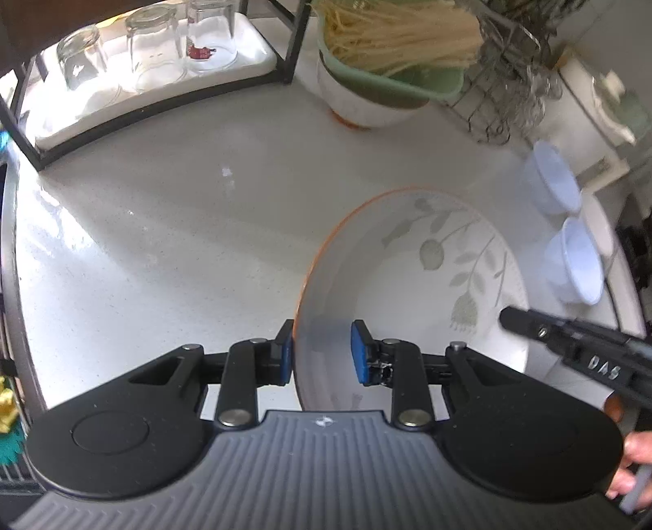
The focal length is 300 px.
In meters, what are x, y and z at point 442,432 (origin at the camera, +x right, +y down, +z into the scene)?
(0.025, 0.037, 0.054)

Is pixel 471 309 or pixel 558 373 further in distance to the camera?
pixel 558 373

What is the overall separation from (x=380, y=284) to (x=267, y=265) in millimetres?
86

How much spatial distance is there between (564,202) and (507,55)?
53.5cm

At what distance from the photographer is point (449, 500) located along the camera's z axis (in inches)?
1.42

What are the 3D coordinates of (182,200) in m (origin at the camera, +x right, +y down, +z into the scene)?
(-0.113, -0.045, 0.223)

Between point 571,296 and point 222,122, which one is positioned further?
point 571,296

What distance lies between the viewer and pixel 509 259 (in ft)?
0.65

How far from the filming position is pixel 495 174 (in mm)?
351

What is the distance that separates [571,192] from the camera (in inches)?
14.12

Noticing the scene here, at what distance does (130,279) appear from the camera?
0.634 ft

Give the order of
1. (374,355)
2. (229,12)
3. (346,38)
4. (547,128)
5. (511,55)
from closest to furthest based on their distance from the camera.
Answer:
1. (374,355)
2. (346,38)
3. (229,12)
4. (547,128)
5. (511,55)

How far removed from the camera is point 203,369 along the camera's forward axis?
0.09 m

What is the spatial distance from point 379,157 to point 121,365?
0.29m

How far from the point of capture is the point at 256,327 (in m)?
0.21

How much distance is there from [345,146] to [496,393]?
0.27m

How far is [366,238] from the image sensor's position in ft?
0.59
